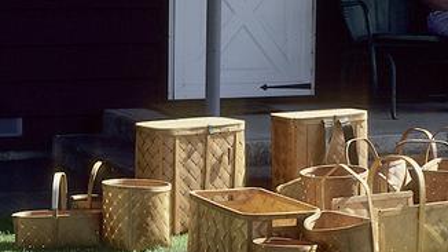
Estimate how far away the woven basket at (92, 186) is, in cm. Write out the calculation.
Edge pixels: (95, 160), (92, 209)
True span ≈ 20.7 cm
Apparent span = √((95 − 92)² + (209 − 160)²) = 49 px
Focal length ≈ 1230 px
Depth = focal length × true span ÷ apparent span = 1230 × 20.7 ÷ 49 = 519.6 cm
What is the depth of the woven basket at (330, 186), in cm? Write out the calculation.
Edge pixels: (299, 179), (368, 172)
True span ≈ 29.0 cm
Apparent span = √((368 − 299)² + (179 − 172)²) = 69 px
Depth = focal length × true span ÷ apparent span = 1230 × 29.0 ÷ 69 = 517.0 cm
